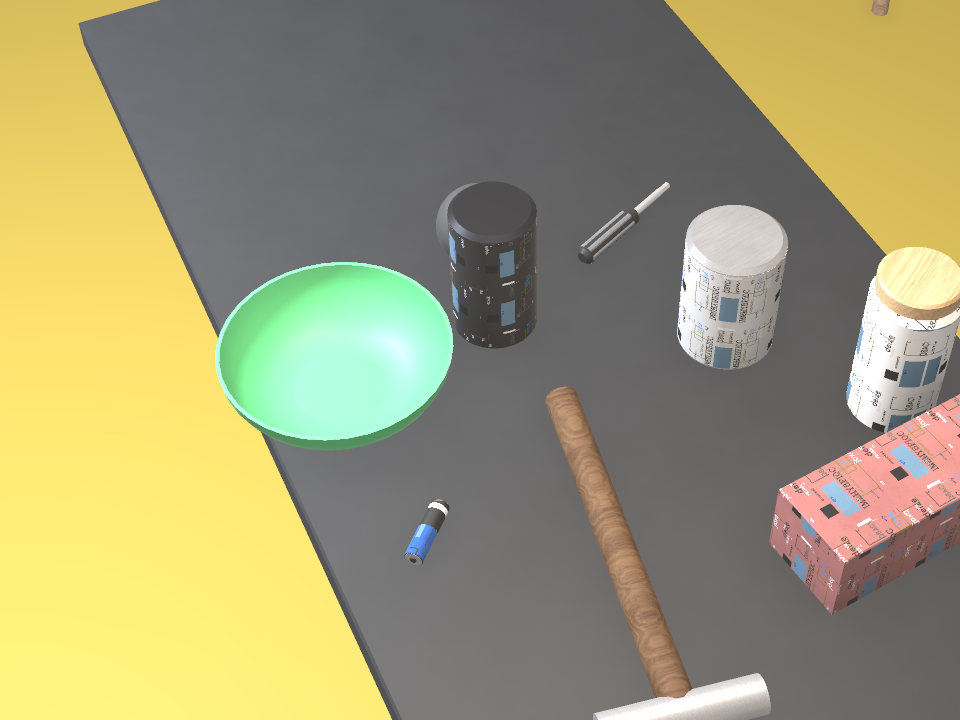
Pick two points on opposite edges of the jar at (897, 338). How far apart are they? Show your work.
Actual span ~ 6.3 cm
Endpoints: (860, 330), (951, 350)
Apparent span = sqrt((951 - 860)**2 + (350 - 330)**2) = 93 px
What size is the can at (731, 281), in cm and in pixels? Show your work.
Actual span ~ 12.6 cm
Endpoints: (721, 368), (741, 205)
Apparent span = sqrt((741 - 721)**2 + (368 - 205)**2) = 164 px
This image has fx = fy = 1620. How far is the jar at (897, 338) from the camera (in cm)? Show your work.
Depth = focal length * actual span / apparent span = 1620 * 6.3 / 93 = 109.7 cm
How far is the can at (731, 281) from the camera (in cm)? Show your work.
Depth = focal length * actual span / apparent span = 1620 * 12.6 / 164 = 124.5 cm
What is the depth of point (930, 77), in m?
2.70
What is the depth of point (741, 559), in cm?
112.4
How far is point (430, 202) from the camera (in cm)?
137.1
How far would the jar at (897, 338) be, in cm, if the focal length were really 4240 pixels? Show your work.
Depth = focal length * actual span / apparent span = 4240 * 6.3 / 93 = 287.2 cm
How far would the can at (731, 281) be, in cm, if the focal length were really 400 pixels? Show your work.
Depth = focal length * actual span / apparent span = 400 * 12.6 / 164 = 30.7 cm
